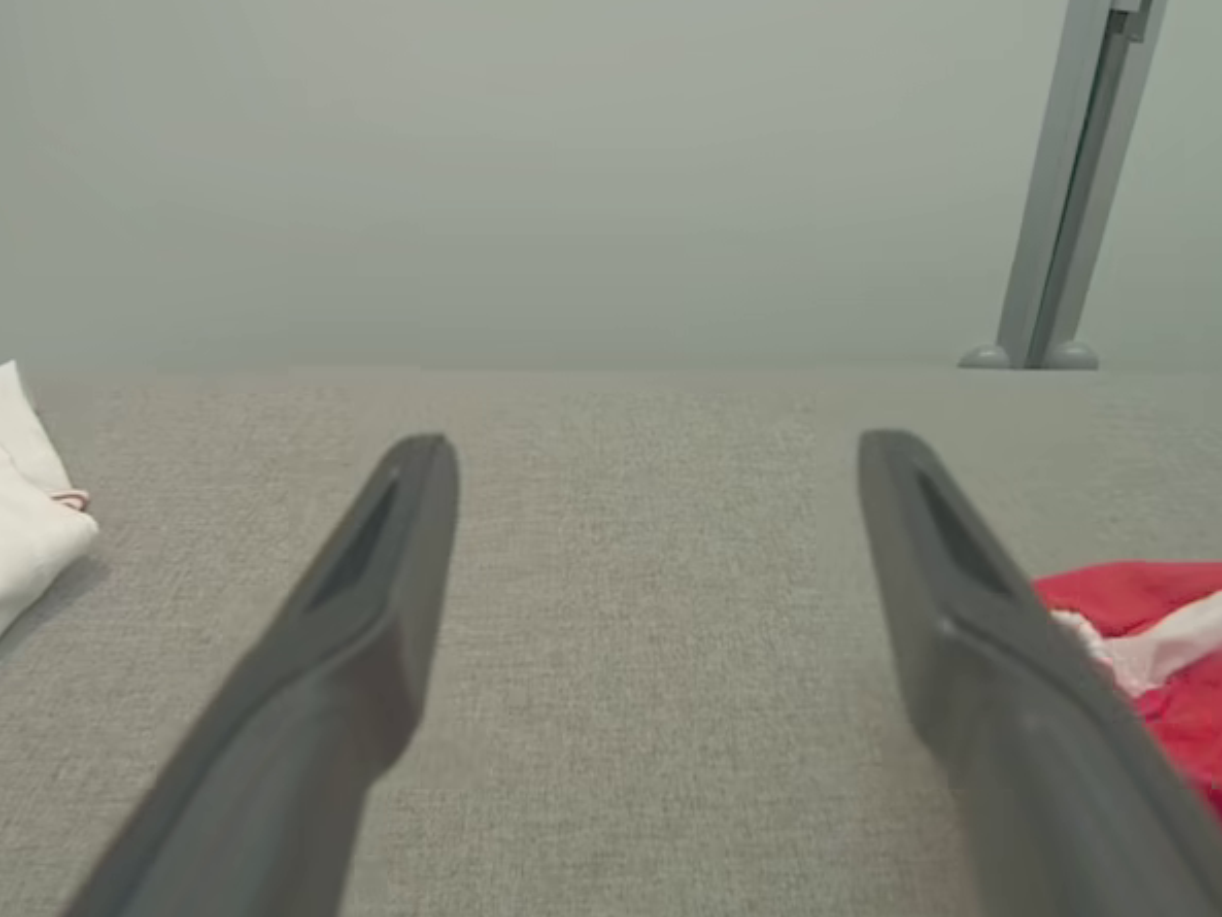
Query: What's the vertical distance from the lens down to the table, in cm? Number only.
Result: 20.6
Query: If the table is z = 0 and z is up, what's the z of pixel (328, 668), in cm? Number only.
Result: 15.3
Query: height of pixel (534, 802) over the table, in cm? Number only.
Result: 0.0
